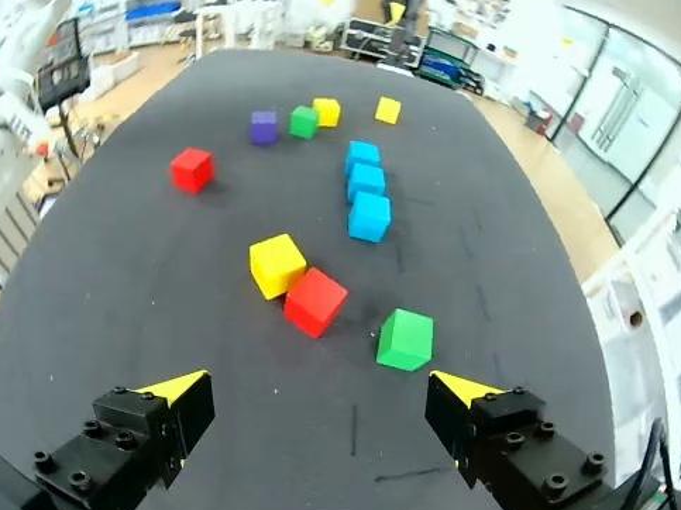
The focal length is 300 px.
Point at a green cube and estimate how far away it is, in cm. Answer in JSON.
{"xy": [408, 331], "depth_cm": 18.9}
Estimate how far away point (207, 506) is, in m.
0.13
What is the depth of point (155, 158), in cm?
28.5
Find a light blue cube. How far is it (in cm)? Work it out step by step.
Position in the image: (370, 214)
Edges: (364, 240), (375, 196)
Size in pixels = sqrt((375 - 364)^2 + (240 - 196)^2) = 45 px
Physical size ≈ 4.0 cm
Depth = focal length * physical size / size in pixels = 300 * 4.0 / 45 = 26.7 cm
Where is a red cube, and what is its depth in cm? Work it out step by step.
Position in the image: (316, 296)
Edges: (292, 286), (334, 317)
Size in pixels = sqrt((334 - 292)^2 + (317 - 286)^2) = 52 px
Physical size ≈ 3.3 cm
Depth = focal length * physical size / size in pixels = 300 * 3.3 / 52 = 19.0 cm
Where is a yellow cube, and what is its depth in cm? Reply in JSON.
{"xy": [275, 259], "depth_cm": 20.0}
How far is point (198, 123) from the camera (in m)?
0.34
